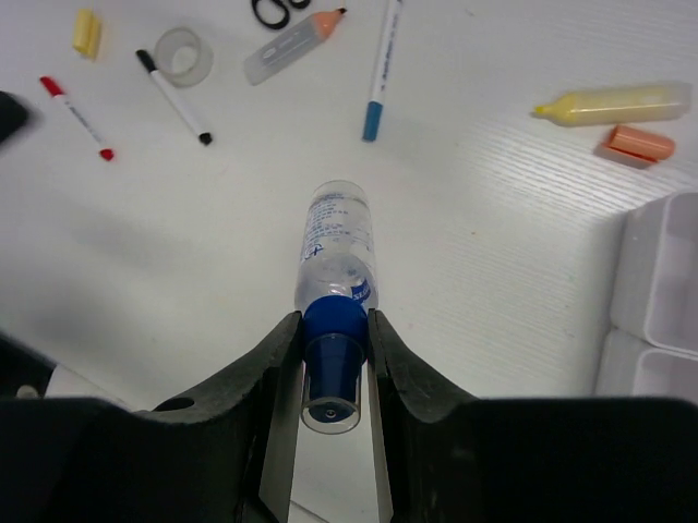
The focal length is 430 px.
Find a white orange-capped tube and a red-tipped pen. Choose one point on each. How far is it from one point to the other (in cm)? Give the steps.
White orange-capped tube: pixel (288, 46), depth ≈ 37.6 cm
Red-tipped pen: pixel (74, 116), depth ≈ 45.1 cm
Difference in the image plane ≈ 24.0 cm
Depth difference = 45.1 - 37.6 = 7.5 cm
Straight-line distance = sqrt(difference in the image plane^2 + depth difference^2) = sqrt(24.0^2 + 7.5^2) = 25.1 cm
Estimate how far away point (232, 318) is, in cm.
40.7
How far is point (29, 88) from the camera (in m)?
0.47
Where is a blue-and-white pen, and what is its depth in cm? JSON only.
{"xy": [383, 65], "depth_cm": 36.1}
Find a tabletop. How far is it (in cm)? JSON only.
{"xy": [491, 272], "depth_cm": 34.6}
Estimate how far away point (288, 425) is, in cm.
10.8
